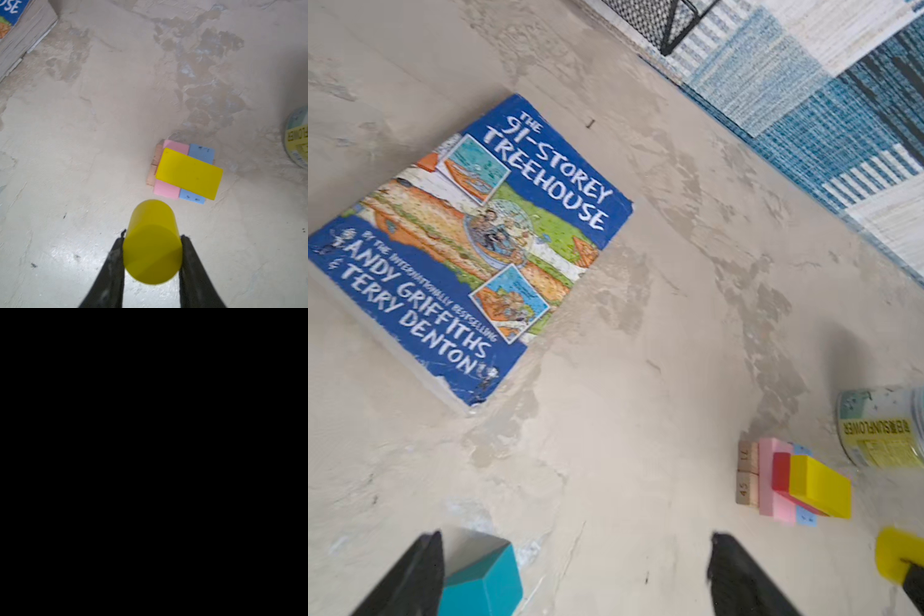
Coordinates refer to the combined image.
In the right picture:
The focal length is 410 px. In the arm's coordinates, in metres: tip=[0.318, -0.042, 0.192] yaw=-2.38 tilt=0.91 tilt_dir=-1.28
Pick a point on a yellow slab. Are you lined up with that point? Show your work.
Yellow slab: pixel (818, 487)
Spot straight below the gripper: (415, 466)
Gap right in the image ≈ 0.297 m
Gap up in the image ≈ -0.025 m
Image right, in the arm's axes = (cos(yaw), sin(yaw)) = (cos(-2.38), sin(-2.38)) = (-0.724, -0.690)
Image up, in the arm's axes = (-sin(yaw), cos(yaw)) = (0.690, -0.724)
Move = gap right × image right + gap up × image up = 0.297 × (-0.724, -0.690) + (-0.025) × (0.690, -0.724) = (-0.232, -0.187) m
Target = tip + move = (0.318, -0.042) + (-0.232, -0.187) = (0.086, -0.229) m
Length of the move = √((-0.232)² + (-0.187)²) = 0.298 m
Lined up (within 0.02 m)? 0.298 ≥ 0.02, so no
